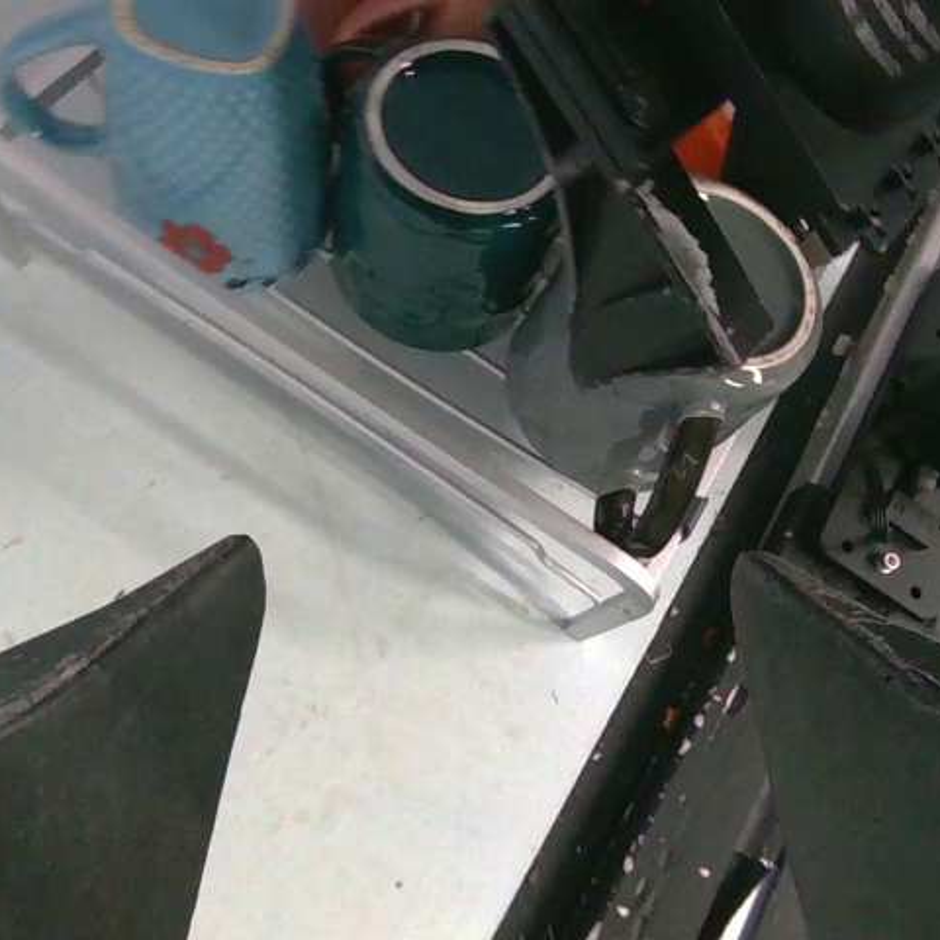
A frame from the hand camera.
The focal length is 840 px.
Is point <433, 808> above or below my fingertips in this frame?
below
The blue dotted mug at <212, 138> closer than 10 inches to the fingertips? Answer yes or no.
yes
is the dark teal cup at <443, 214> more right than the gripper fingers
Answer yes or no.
no
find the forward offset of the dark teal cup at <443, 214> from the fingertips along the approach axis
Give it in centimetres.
15.5 centimetres
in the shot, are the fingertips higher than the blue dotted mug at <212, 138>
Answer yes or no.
no
